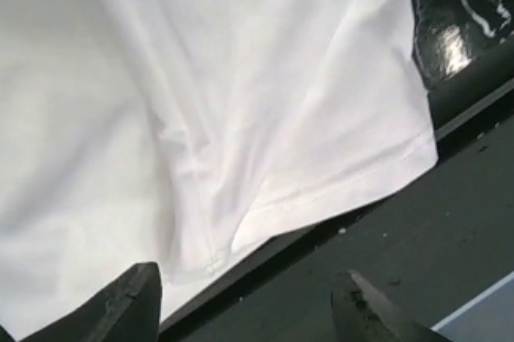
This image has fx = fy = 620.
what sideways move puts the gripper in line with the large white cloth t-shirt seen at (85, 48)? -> Left by 0.06 meters.
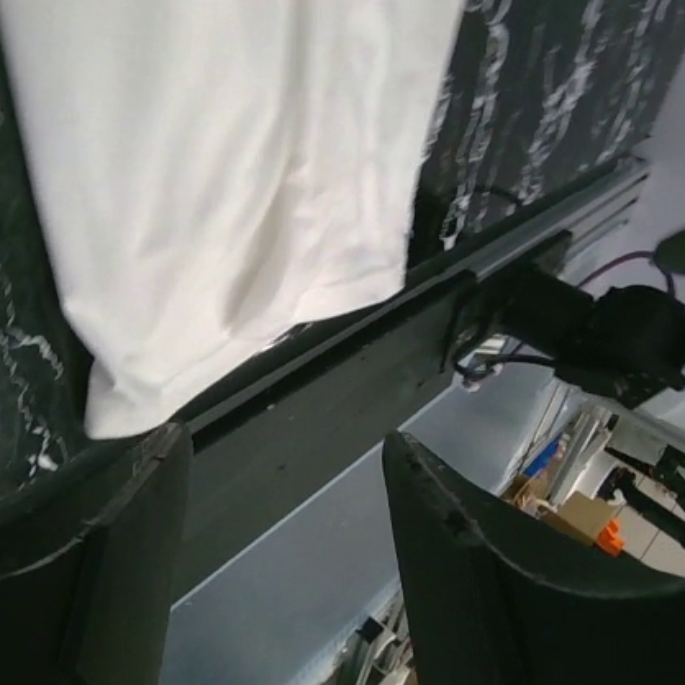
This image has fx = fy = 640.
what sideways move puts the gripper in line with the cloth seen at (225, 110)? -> Left by 0.02 meters.
